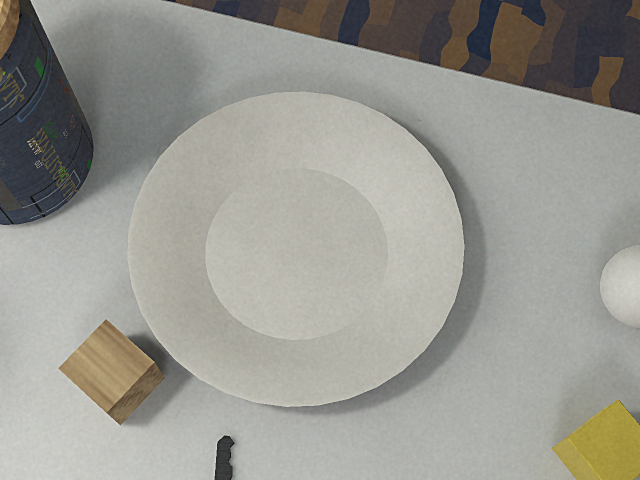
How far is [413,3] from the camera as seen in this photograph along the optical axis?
1.399 m

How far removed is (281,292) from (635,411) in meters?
0.178

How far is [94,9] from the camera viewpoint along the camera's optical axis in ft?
1.688

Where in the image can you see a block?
(112, 371)

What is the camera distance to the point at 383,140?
46.9cm

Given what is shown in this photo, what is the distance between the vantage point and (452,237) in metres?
0.447

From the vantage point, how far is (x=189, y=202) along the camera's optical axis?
1.516ft

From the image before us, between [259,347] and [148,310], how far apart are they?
0.055 meters

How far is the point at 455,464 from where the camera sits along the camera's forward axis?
0.428 meters

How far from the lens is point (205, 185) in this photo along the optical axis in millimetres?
466

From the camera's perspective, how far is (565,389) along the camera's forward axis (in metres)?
0.441

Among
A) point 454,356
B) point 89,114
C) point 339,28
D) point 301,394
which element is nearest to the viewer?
point 301,394

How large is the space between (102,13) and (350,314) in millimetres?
221

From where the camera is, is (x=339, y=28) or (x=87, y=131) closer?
(x=87, y=131)

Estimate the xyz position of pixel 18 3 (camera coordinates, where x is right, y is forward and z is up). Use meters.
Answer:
(-0.119, 0.365, 0.093)

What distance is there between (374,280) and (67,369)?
151 millimetres

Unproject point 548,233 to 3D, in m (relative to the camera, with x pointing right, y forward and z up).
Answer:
(0.116, 0.470, 0.003)

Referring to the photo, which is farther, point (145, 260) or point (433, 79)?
point (433, 79)
